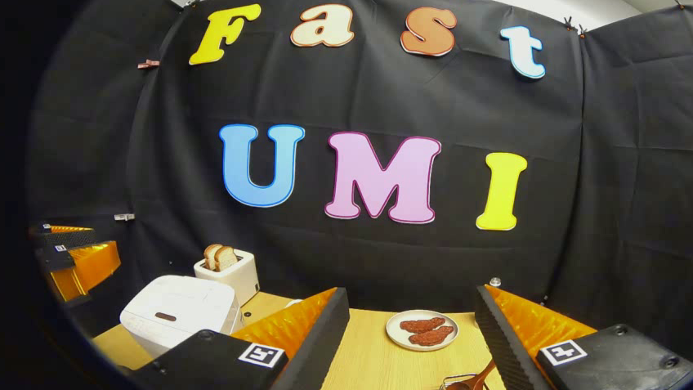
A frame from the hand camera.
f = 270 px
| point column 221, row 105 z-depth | 84.8 cm. |
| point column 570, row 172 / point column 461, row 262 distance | 58.5 cm. |
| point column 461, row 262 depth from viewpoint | 82.0 cm. |
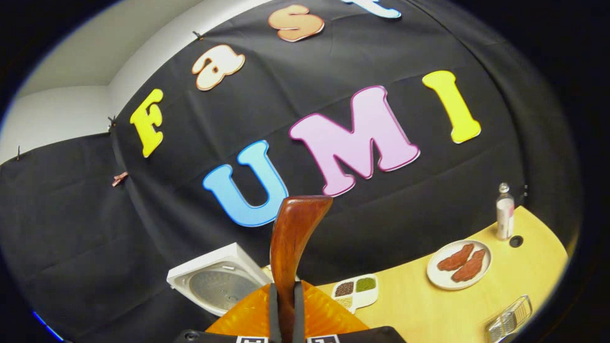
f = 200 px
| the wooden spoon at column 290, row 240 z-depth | 10.6 cm. |
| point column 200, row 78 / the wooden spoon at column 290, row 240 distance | 89.4 cm. |
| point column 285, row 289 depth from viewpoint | 10.5 cm. |
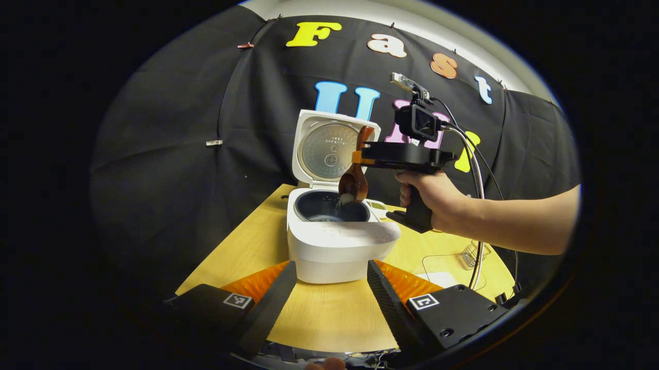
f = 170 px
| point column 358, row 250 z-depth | 26.3 cm. |
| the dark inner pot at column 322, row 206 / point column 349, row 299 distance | 33.0 cm. |
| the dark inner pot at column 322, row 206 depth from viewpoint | 52.3 cm. |
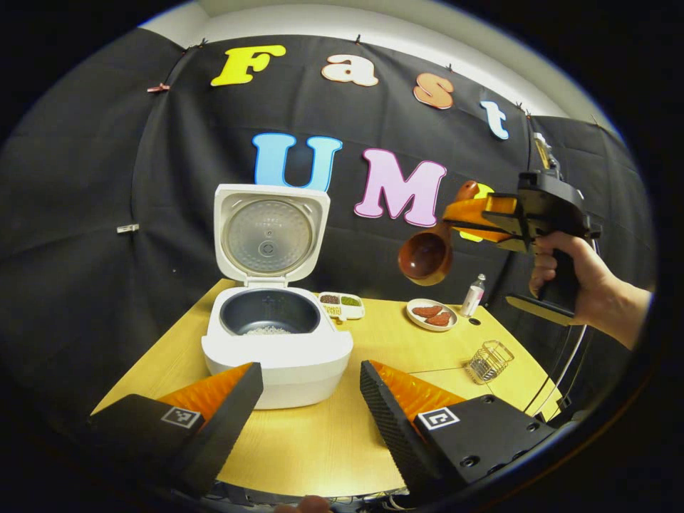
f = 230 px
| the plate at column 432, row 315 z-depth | 74.7 cm. |
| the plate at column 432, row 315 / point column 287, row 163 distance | 80.4 cm. |
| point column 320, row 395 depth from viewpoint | 31.7 cm. |
